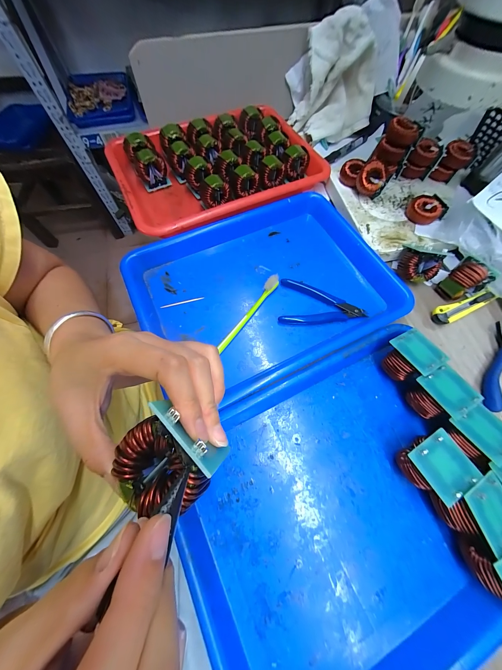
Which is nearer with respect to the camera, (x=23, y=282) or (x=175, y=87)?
(x=23, y=282)

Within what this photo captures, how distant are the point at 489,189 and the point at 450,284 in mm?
150

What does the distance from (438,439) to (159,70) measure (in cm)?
85.5

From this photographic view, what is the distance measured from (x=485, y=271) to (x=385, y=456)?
10.62 inches

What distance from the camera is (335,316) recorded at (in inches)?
12.03

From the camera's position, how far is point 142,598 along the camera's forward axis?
69mm

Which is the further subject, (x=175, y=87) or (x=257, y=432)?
(x=175, y=87)

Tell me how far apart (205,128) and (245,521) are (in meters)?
0.594

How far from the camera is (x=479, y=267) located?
0.294 m

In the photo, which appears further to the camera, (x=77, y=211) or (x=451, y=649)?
(x=77, y=211)

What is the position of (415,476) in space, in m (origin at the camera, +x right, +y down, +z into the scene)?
(0.158, 0.136, 0.217)

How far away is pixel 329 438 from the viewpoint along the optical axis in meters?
0.250

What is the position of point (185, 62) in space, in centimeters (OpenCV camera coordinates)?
(-13.3, -55.7, 46.3)

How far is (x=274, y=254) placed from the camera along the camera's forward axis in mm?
355

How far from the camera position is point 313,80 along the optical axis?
1.345 ft

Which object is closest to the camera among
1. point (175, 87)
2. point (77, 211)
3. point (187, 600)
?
point (187, 600)

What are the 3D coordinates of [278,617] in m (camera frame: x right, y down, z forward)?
(0.023, 0.240, 0.192)

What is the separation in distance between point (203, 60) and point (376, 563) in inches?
32.08

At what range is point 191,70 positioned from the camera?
482mm

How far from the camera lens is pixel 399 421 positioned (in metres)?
0.257

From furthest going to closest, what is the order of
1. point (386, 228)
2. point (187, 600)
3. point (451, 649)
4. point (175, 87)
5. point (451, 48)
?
point (175, 87)
point (386, 228)
point (187, 600)
point (451, 48)
point (451, 649)

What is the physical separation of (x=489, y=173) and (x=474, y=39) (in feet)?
0.759

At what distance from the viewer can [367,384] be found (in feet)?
0.902
